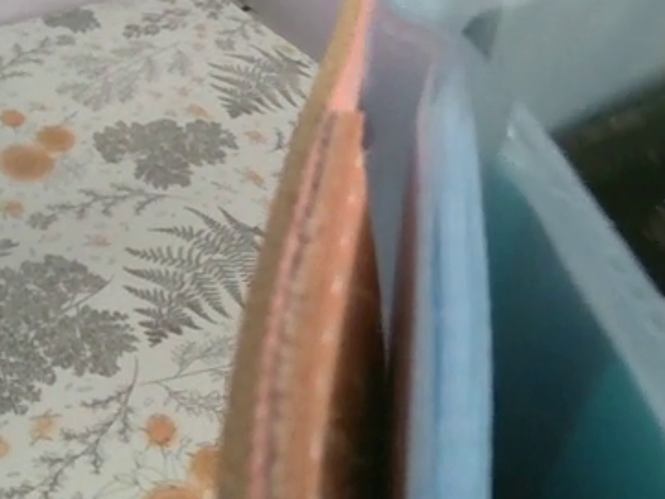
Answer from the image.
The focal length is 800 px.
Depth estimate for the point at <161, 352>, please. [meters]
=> Depth: 0.532 m.
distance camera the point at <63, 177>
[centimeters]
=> Approximately 61.7 cm.
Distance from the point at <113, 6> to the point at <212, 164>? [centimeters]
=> The distance is about 24.7 cm.
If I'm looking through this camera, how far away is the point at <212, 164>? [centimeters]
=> Looks like 69.2 cm.
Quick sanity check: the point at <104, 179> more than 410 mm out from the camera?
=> Yes.
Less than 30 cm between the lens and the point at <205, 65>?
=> No.
